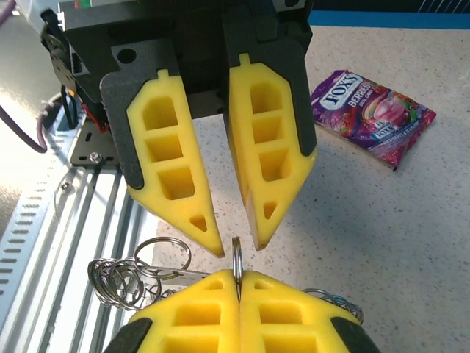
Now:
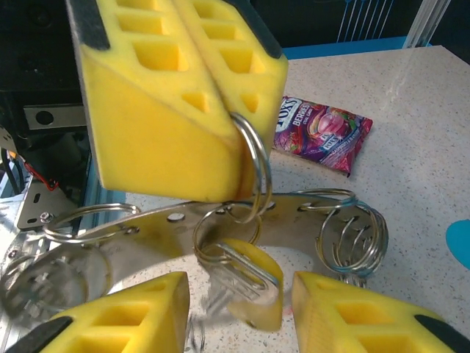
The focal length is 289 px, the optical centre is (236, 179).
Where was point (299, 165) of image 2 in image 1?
[345, 148]
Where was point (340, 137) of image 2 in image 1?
[396, 128]
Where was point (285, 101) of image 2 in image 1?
[344, 77]
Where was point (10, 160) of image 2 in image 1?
[67, 95]
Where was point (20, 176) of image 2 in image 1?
[75, 111]
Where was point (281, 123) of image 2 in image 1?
[336, 101]
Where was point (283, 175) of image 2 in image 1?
[326, 156]
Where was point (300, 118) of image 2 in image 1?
[357, 98]
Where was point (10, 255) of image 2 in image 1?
[63, 187]
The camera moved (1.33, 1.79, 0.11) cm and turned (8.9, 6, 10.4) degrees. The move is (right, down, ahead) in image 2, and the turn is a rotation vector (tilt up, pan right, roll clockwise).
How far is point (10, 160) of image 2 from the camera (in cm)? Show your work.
Same point in image 1: (67, 95)
Lens distortion: small
With the camera's turn undone = (67, 95) rotated by (-8.9, -6, -10.4) degrees = (19, 173)
Parallax in y = 173 - 160 = 13 px
Pixels from centre = 173 - 179 = -6 px
Depth = (focal length * move down - pixels from centre * move ahead) / parallax = (289 * 1.79 - (-6) * 0.11) / 13 = (517.31 - (-0.66)) / 13 = 517.97 / 13 = 39.8 cm
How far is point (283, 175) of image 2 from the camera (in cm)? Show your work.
Same point in image 1: (326, 156)
Lens distortion: small
With the camera's turn undone = (326, 156) rotated by (-8.9, -6, -10.4) degrees = (292, 188)
Parallax in y = 188 - 175 = 13 px
Pixels from centre = 188 - 179 = 9 px
Depth = (focal length * move down - pixels from centre * move ahead) / parallax = (289 * 1.79 - 9 * 0.11) / 13 = (517.31 - 0.99) / 13 = 516.32 / 13 = 39.7 cm
